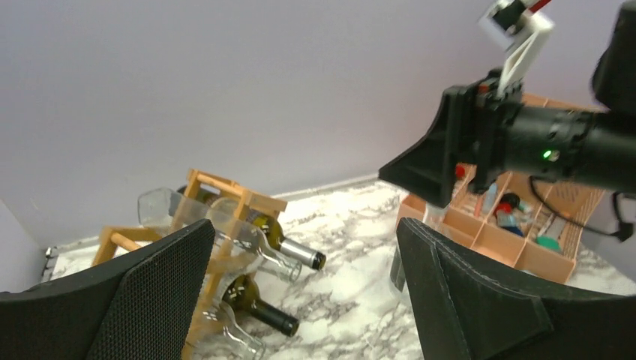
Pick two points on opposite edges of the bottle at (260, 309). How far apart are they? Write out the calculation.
Real size ≈ 12.2 cm
Edge pixels: (231, 284), (290, 336)
Apparent size = √((290 - 231)² + (336 - 284)²) = 79 px
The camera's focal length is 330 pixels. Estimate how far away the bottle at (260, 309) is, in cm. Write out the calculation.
Depth = focal length · real size / apparent size = 330 · 12.2 / 79 = 51.0 cm
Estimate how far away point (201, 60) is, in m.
0.607
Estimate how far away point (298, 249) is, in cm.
50.2
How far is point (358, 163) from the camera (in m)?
0.902
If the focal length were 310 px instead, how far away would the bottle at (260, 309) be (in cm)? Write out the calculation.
Depth = focal length · real size / apparent size = 310 · 12.2 / 79 = 47.9 cm
